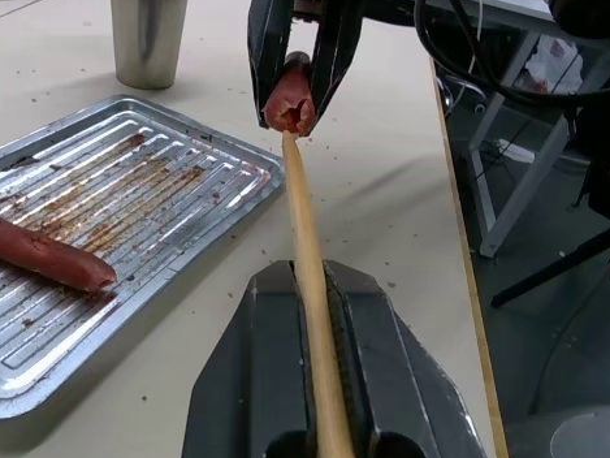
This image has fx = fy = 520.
[request] Could you estimate how far the cup near 148,18 is from the camera?
A: 54.8 inches B: 28.7 inches C: 7.9 inches D: 15.0 inches
[reply] D
[request] Is the spot at pixel 161,206 nearer the camera than the spot at pixel 109,446, or is it the reverse?
A: the spot at pixel 161,206 B: the spot at pixel 109,446
[reply] B
[request] Judge whether the spot at pixel 103,277 lies more than 5.9 inches away from the camera.
A: Yes B: No
[reply] A
[request] Tell me which of the spot at pixel 524,450 and the spot at pixel 376,329 sits nearer to the lens.
A: the spot at pixel 524,450 B: the spot at pixel 376,329
[reply] B
